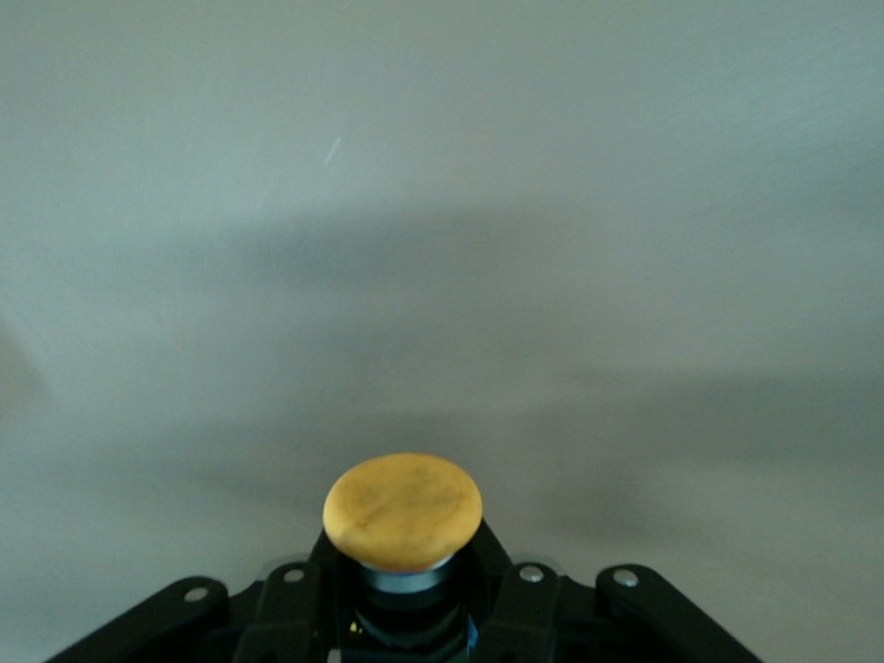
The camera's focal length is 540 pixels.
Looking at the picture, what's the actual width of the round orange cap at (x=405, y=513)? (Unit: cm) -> 4.0cm.
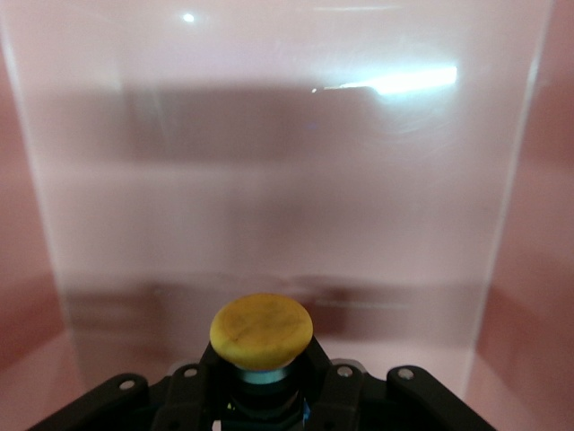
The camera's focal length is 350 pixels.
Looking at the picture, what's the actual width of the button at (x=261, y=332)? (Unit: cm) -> 3.9cm.
